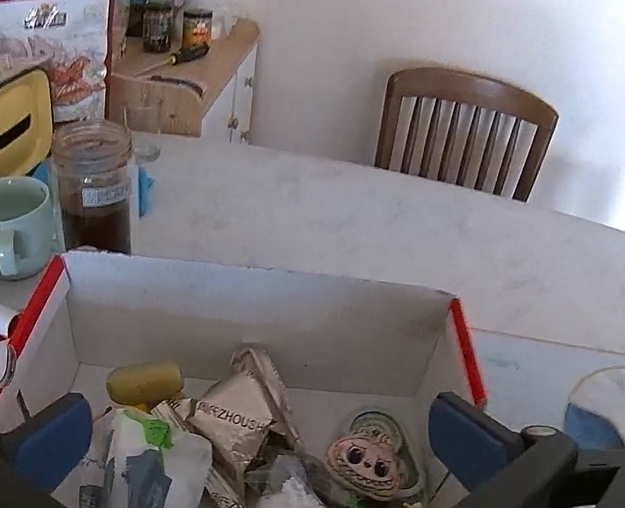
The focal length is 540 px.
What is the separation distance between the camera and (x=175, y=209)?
1.986 ft

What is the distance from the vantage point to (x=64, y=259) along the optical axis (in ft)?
1.126

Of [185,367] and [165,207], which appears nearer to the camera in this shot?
[185,367]

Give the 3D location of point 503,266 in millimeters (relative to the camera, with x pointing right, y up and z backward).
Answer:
(226, -14, -613)

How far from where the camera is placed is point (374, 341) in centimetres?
39.0

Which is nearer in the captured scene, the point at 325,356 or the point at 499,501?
the point at 499,501

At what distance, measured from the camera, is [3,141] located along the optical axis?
52.3 cm

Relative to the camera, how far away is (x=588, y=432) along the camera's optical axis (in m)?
0.420

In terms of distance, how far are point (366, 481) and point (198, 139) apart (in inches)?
22.93

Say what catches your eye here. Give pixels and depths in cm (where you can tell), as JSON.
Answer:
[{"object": "open cardboard box", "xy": [267, 309], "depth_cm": 37.3}, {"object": "pale green mug", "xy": [8, 222]}, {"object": "white-green pouch", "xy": [141, 466], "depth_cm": 25.8}, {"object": "cartoon-face toy", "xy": [367, 460], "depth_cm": 32.3}, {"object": "dark jar", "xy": [94, 193], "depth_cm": 33.9}, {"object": "cluttered side cabinet", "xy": [188, 85]}]

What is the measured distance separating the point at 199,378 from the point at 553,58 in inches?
50.09

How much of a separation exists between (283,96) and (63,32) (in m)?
0.820

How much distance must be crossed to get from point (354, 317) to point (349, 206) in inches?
12.21

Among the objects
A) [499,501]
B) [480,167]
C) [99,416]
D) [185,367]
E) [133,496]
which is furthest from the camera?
[480,167]

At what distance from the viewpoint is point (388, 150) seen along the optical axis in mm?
1310

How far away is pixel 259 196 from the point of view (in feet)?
2.155

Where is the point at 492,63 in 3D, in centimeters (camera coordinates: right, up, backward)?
(47.1, 48.8, -128.1)

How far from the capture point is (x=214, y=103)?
878 millimetres
